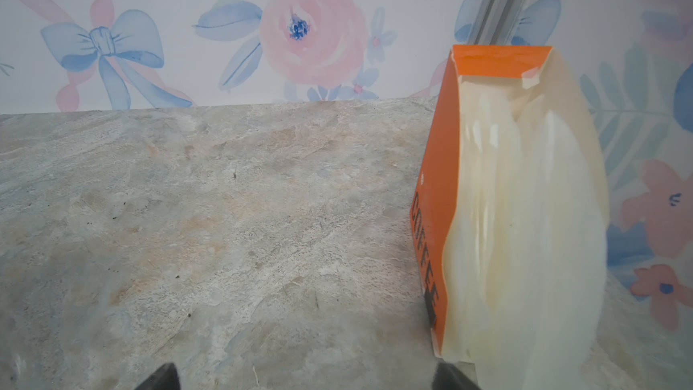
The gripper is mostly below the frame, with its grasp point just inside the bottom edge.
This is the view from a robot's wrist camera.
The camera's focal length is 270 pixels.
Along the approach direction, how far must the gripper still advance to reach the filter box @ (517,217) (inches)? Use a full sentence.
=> The forward offset of the filter box @ (517,217) from the gripper's fingertips along the approach axis is 1.8 inches.
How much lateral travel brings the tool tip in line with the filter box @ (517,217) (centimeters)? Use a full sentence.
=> Compared with the fingertips, the filter box @ (517,217) sits off to the side by 9.4 centimeters right.
